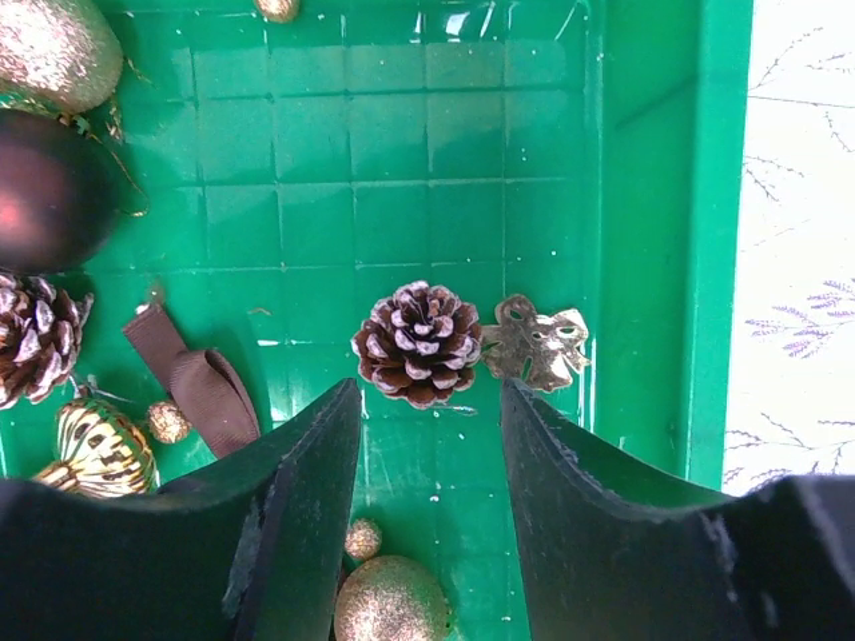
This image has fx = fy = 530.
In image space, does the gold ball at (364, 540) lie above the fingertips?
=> no
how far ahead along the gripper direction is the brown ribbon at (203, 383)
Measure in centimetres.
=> 1.5
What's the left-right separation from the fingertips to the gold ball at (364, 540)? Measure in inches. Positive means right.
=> -0.9
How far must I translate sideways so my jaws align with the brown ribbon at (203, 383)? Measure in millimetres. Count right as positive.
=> -74
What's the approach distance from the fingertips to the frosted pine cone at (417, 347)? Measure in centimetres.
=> 1.2
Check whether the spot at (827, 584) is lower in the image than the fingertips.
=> yes
